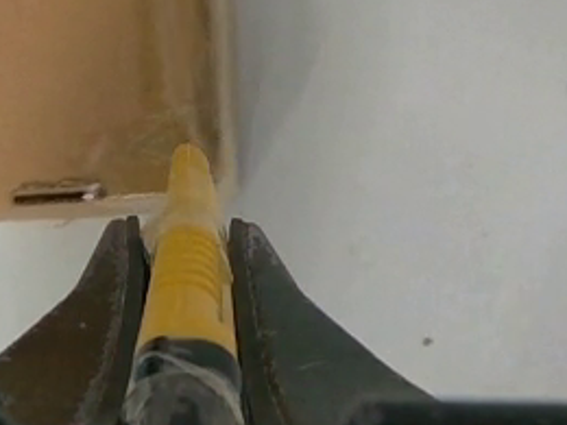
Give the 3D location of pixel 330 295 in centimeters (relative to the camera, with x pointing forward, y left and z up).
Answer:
(30.5, -1.5, -2.8)

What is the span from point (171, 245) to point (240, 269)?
0.011 m

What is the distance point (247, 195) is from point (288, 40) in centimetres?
5.8

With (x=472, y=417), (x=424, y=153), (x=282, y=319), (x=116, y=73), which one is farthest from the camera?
(x=424, y=153)

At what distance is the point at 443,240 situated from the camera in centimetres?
30.2

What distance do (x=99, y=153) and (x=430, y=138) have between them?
11.7cm

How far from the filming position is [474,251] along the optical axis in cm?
30.1

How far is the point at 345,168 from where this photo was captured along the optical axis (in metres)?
0.307

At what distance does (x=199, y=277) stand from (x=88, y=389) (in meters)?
0.030

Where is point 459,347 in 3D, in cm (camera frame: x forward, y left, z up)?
(30.0, -5.7, -4.4)

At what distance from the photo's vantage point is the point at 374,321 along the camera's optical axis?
303mm

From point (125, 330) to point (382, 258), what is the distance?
0.212 meters

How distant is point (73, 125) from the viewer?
257 mm

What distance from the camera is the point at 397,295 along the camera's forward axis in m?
0.303

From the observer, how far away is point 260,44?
31.3 cm

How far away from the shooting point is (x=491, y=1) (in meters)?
0.306

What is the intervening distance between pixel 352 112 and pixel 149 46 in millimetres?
85

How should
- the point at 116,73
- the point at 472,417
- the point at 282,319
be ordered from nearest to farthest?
1. the point at 472,417
2. the point at 282,319
3. the point at 116,73

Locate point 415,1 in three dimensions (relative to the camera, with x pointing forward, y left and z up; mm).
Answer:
(308, -46, 76)

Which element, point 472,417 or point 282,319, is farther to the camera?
point 282,319

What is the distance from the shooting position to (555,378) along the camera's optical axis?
0.297 metres

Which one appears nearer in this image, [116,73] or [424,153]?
[116,73]
